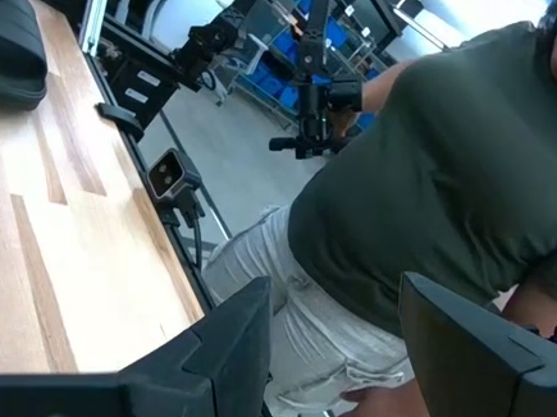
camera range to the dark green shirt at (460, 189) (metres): 0.489
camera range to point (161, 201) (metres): 0.414
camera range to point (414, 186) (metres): 0.515
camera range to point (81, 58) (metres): 0.551
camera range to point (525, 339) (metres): 0.066
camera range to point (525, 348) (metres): 0.063
